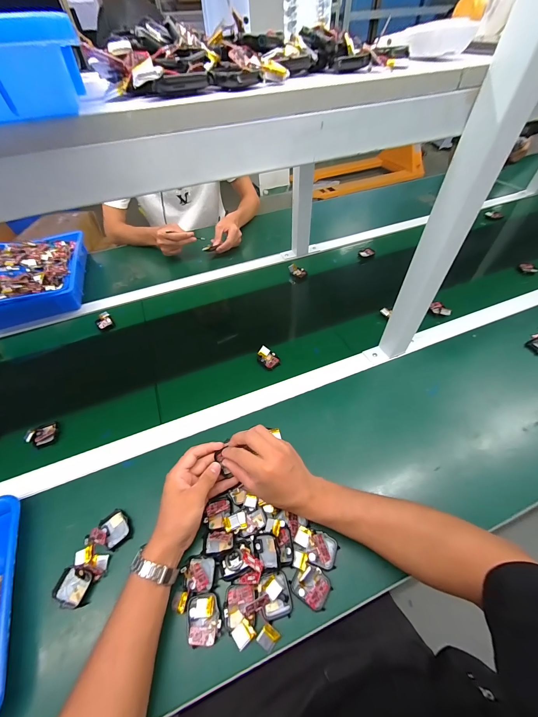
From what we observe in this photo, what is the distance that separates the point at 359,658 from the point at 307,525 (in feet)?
0.873

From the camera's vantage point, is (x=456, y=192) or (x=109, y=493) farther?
(x=109, y=493)

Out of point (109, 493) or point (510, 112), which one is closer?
point (510, 112)

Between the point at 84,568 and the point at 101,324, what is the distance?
1.600 feet

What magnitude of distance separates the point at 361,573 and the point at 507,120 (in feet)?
1.724

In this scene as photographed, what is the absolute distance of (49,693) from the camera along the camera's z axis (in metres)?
0.308

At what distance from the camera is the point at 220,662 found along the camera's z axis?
11.88 inches

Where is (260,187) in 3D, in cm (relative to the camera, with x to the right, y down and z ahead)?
(-7.4, -151.1, 241.3)

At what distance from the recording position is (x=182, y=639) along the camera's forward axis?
1.037ft

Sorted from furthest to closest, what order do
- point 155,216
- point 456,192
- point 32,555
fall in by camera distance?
point 155,216 → point 32,555 → point 456,192

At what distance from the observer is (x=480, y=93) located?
0.921 feet

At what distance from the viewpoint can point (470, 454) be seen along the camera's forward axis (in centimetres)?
42.9

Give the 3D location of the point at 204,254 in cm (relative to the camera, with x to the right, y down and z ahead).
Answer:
(-19.5, -31.7, 82.8)

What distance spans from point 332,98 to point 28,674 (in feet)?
2.274

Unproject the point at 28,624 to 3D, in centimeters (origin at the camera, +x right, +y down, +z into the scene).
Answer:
(-29.8, 33.0, 33.8)

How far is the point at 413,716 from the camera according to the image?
0.373 metres

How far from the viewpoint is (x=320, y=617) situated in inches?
12.86

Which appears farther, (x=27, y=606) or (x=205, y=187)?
(x=205, y=187)

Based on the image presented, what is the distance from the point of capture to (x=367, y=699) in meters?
0.397

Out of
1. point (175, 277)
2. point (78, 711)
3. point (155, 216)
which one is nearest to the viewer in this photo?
point (78, 711)

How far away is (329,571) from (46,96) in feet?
1.718

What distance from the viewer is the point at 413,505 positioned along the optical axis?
341mm

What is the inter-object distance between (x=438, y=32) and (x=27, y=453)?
0.788 m
